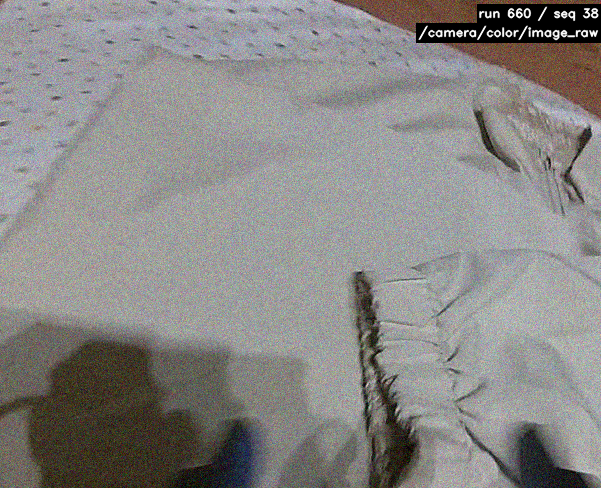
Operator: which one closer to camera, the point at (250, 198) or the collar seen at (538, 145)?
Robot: The point at (250, 198)
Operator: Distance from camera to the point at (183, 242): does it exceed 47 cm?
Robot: Nope
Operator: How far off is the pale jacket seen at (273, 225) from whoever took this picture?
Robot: 24.7 cm
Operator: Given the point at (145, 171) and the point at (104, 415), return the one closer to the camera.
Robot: The point at (104, 415)
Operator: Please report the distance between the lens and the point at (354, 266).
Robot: 24.3 cm
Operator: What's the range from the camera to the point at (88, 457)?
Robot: 15.2 cm
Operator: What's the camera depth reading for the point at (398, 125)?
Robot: 33.5 cm
